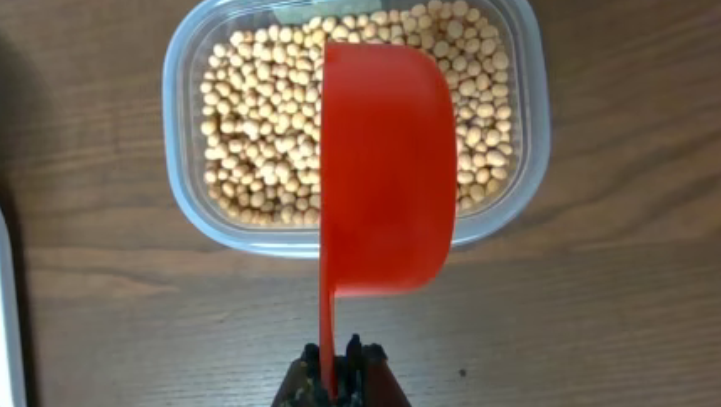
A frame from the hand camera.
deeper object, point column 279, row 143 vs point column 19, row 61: point column 19, row 61
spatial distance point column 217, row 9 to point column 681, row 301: 26.4 centimeters
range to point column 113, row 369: 31.2 centimeters
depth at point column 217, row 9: 23.1 centimeters
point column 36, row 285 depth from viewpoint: 31.6 centimeters
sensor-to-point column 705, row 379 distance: 28.2 centimeters
